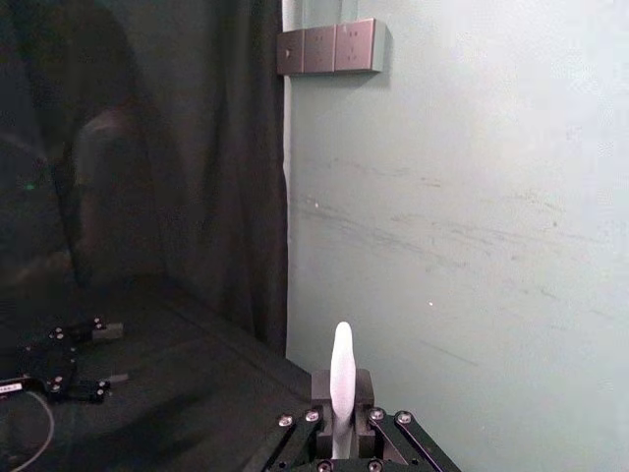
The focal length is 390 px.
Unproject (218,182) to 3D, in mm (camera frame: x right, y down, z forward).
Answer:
(-230, -131, 938)

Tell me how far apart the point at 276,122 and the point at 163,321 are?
518 mm

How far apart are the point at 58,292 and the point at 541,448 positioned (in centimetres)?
100.9

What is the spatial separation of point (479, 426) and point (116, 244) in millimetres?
868

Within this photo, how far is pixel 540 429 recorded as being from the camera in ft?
2.248

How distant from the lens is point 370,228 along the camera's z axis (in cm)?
85.1

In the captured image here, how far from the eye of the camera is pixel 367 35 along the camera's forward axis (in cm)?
72.2

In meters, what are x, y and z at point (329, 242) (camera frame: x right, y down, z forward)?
(0.039, 0.014, 0.944)

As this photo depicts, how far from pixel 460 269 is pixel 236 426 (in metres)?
0.477

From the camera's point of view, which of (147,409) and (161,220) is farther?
(161,220)

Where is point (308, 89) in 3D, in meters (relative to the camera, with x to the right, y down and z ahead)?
(-0.013, -0.340, 0.896)

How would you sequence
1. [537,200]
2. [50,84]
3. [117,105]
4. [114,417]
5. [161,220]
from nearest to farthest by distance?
[114,417], [537,200], [50,84], [117,105], [161,220]

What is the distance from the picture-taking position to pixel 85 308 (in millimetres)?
785

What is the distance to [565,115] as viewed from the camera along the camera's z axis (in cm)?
56.8

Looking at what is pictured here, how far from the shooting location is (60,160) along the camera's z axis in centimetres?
76.1

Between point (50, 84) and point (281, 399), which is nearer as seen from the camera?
point (281, 399)

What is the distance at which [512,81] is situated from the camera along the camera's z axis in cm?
60.6

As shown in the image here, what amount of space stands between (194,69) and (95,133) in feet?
0.806

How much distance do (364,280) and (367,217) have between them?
148 mm

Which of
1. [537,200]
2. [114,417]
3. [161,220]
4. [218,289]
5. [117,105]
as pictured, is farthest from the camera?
[218,289]

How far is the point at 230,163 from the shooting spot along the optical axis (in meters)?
0.932

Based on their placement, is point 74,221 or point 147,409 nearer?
point 147,409

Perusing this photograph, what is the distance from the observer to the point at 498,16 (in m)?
0.601
